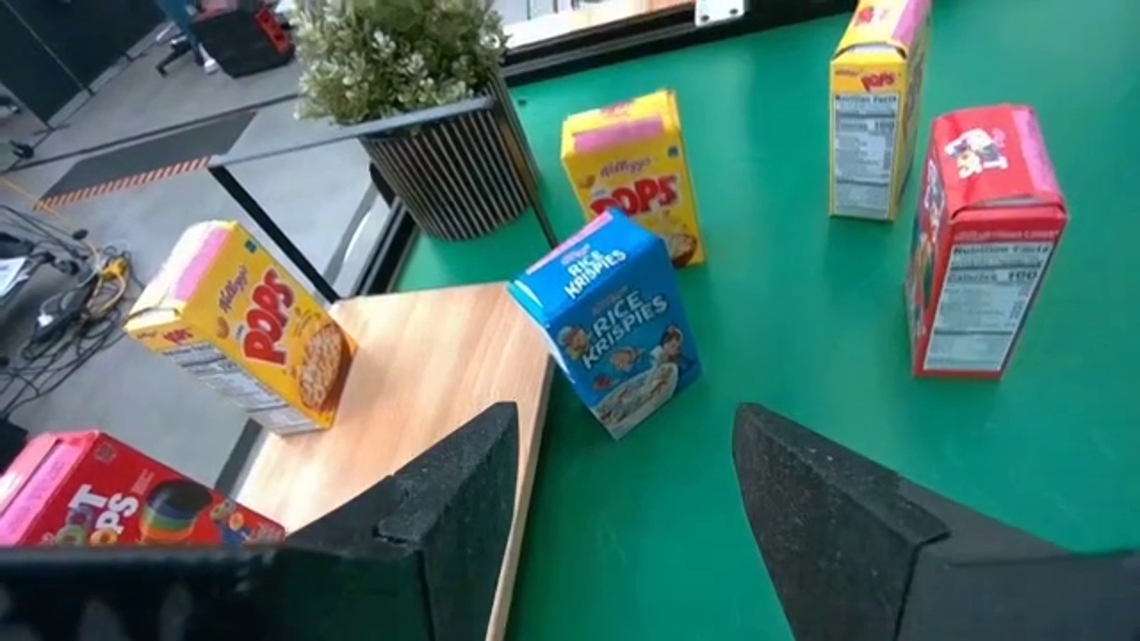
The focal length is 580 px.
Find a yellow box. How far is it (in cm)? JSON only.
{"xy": [227, 317], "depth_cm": 31.1}
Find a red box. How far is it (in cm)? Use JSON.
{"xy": [991, 216], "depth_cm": 23.3}
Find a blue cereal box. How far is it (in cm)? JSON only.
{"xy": [595, 292], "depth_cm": 27.7}
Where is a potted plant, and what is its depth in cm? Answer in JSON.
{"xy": [401, 56], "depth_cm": 40.8}
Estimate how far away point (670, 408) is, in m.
0.359
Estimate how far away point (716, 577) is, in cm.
29.1
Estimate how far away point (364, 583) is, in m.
0.046
